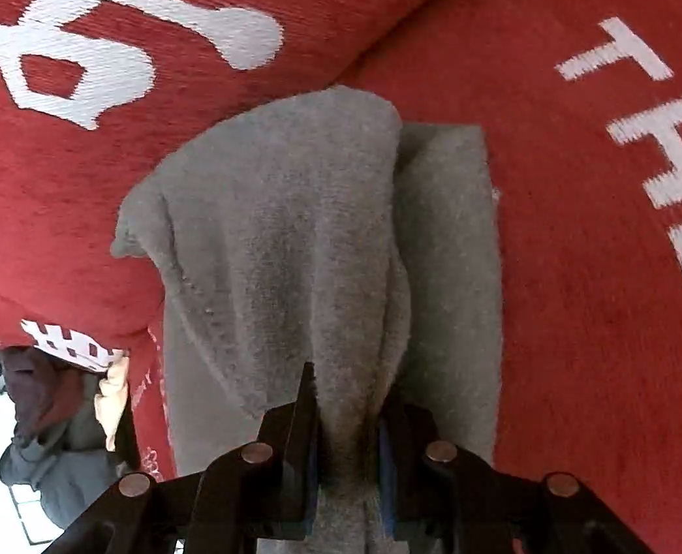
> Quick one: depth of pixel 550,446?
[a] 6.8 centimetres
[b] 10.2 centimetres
b
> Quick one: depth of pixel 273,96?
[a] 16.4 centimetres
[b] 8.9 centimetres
a
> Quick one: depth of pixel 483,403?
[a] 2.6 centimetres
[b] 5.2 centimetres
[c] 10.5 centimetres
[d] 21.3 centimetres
c
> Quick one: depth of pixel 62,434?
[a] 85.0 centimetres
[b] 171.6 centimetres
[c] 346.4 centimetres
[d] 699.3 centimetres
a
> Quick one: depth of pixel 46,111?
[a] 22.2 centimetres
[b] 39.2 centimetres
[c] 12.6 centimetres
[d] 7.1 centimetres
c
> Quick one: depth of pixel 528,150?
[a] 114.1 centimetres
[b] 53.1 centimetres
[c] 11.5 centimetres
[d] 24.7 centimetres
c
